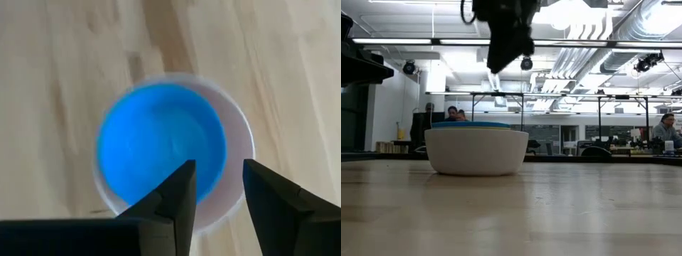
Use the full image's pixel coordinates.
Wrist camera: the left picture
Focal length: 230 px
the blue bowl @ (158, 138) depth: 0.248 meters.
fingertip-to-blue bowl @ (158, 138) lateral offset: Left: 0.056 meters.
